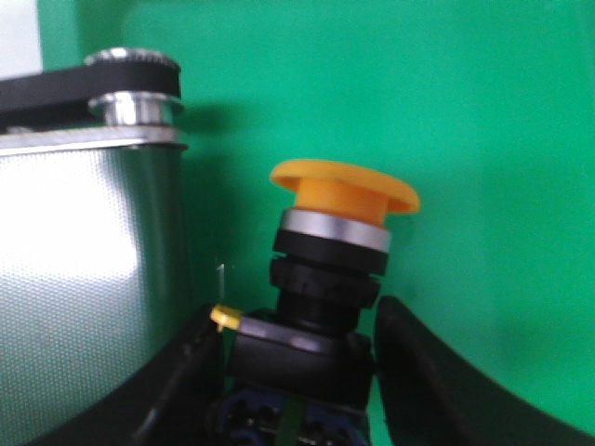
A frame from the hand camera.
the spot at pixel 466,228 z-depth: 199 mm
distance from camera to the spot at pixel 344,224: 106 mm
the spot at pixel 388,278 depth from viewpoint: 195 mm
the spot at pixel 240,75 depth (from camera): 197 mm
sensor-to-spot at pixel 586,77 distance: 209 mm
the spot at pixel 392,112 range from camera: 204 mm
